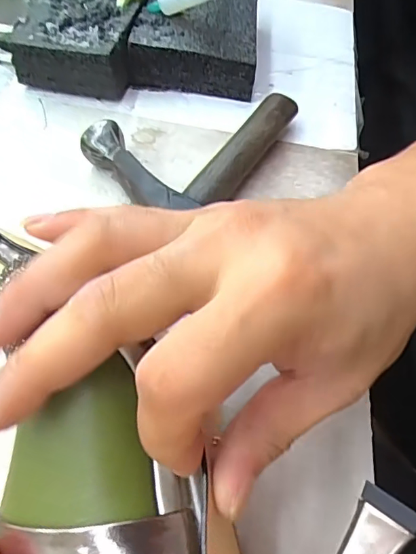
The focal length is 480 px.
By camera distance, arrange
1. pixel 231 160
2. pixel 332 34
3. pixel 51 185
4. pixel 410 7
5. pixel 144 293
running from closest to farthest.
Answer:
pixel 144 293, pixel 231 160, pixel 51 185, pixel 332 34, pixel 410 7

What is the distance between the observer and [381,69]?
728mm

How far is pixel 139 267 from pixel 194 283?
0.017 metres

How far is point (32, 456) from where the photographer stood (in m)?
0.166

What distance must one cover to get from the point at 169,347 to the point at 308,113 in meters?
0.261

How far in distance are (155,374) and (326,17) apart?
405mm

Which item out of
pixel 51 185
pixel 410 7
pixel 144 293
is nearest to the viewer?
pixel 144 293

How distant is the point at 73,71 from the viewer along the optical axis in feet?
1.089

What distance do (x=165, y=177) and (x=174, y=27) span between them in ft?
0.374

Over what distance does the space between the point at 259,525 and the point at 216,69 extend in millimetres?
279

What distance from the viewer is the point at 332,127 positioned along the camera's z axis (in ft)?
1.097

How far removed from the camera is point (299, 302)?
5.30 inches

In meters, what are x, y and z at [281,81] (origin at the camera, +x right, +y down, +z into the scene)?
(0.055, -0.145, 0.359)

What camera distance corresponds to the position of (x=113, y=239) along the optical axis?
0.511 feet

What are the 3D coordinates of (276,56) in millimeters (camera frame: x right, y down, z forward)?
(53, -168, 370)

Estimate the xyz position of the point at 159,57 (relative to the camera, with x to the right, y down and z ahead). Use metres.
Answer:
(-0.033, -0.149, 0.332)

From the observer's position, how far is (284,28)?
1.464 feet

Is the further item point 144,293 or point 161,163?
point 161,163

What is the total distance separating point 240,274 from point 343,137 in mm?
227

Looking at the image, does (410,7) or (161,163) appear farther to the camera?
(410,7)

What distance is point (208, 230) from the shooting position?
154mm

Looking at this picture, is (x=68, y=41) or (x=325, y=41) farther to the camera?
(x=325, y=41)

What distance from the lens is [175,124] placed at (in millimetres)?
333
